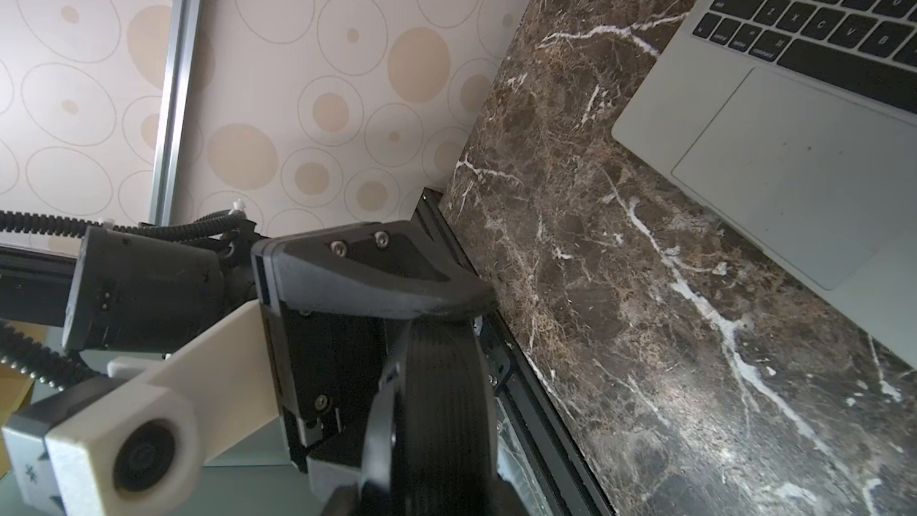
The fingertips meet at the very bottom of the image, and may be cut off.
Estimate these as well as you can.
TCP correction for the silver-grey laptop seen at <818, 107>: 10 inches to the right / 2 inches up
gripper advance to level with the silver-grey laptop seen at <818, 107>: 8 inches
